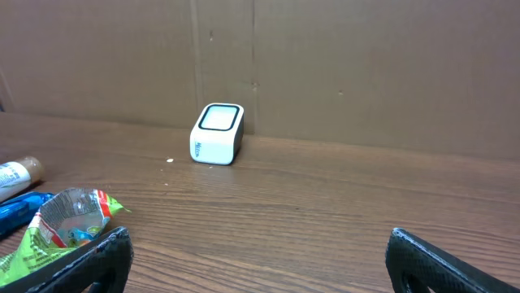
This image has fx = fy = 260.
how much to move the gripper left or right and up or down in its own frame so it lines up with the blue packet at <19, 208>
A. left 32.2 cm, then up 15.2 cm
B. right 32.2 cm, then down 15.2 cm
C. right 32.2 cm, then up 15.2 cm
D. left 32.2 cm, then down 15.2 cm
D
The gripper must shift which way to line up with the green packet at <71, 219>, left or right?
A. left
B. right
A
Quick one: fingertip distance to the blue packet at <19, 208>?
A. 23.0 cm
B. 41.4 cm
B
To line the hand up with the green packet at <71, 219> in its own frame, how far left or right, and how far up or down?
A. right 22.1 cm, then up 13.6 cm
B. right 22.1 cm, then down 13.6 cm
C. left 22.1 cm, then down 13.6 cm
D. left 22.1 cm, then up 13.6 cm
C
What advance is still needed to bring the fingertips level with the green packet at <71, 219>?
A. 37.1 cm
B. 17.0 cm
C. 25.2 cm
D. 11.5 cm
B
